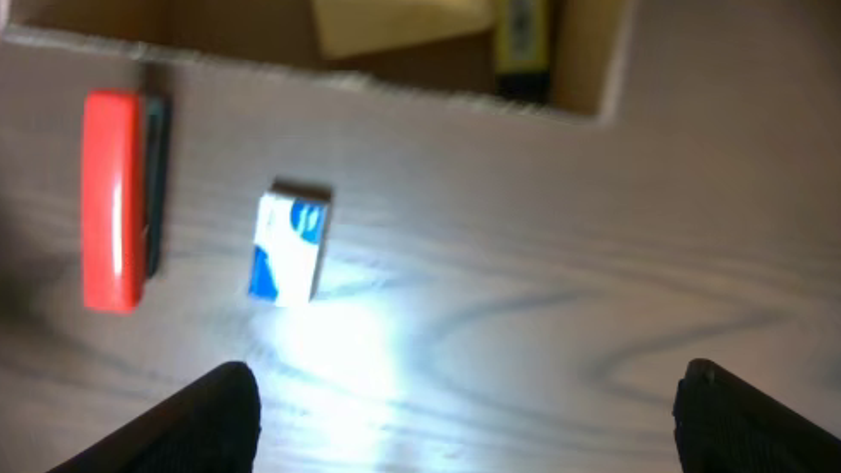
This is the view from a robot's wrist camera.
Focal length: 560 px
Q1. width of the red stapler in metres? Tell me briefly.
A1. Around 0.038 metres across.

Q2. The red stapler — how long is it in metres? Tell me briefly.
A2. Roughly 0.101 metres at its longest.

Q3. How far into the scene is the red stapler, counting from the camera in metres? Tell me briefly.
A3. About 0.230 metres.

